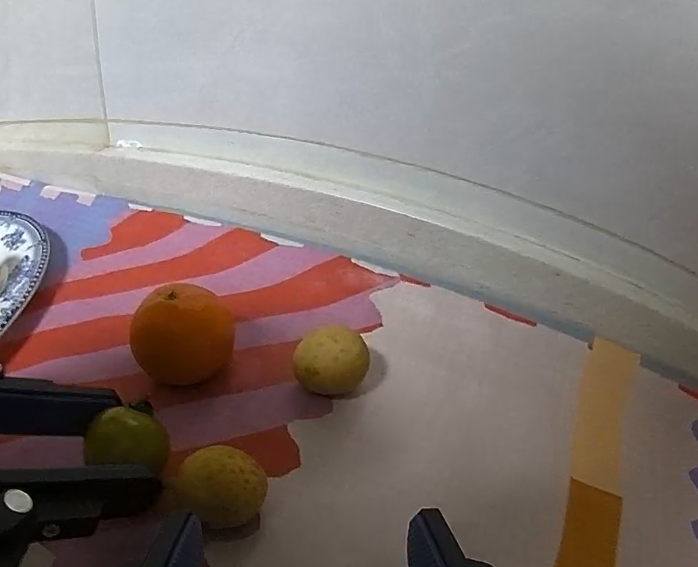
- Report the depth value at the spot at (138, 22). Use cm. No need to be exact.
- 24 cm.
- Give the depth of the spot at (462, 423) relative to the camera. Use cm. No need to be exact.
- Roughly 18 cm.
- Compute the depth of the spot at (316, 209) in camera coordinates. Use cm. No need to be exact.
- It's 24 cm away.
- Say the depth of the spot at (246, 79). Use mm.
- Roughly 236 mm.
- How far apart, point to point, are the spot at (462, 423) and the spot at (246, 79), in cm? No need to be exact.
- roughly 20 cm
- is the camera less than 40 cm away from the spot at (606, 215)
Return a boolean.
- true
